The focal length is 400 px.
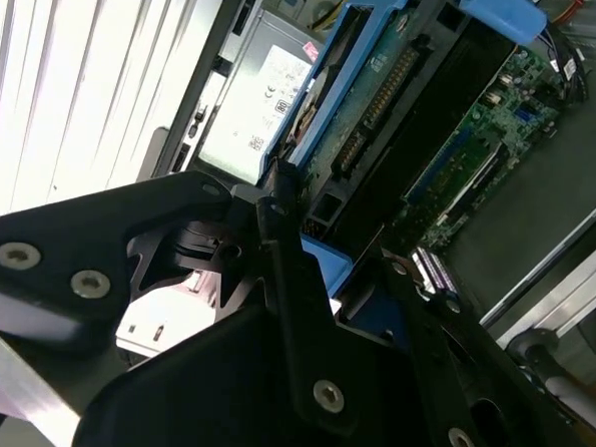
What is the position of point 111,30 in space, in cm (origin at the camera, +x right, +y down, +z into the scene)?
(-19.4, -20.0, 40.5)

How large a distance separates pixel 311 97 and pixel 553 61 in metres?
0.32

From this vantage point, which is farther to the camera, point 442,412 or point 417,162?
point 417,162

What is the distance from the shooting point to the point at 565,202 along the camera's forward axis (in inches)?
14.49

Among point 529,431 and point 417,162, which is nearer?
point 529,431

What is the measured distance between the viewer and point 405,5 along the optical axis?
0.12 metres

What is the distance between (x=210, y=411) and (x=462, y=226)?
508 mm

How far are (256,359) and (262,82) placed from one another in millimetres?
244

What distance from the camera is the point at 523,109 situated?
436mm

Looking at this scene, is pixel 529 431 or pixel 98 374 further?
pixel 529 431

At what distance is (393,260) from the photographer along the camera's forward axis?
13.3 centimetres

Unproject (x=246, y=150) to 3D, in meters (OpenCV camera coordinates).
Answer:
(-0.040, -0.056, 0.309)

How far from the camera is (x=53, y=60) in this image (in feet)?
1.37

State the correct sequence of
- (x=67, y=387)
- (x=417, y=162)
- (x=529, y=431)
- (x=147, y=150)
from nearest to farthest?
(x=67, y=387)
(x=529, y=431)
(x=417, y=162)
(x=147, y=150)

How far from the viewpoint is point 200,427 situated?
60mm

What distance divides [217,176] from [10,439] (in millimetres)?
1488

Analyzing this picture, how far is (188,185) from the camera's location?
0.11 metres

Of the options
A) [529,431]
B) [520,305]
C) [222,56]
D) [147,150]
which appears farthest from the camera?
[147,150]

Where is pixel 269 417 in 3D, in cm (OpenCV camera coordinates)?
(-0.5, 3.2, 6.6)

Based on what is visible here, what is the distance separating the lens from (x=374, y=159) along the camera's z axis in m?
0.12

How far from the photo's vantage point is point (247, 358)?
0.07 meters

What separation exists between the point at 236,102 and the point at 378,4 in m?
0.17

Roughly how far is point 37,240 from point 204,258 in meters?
0.05
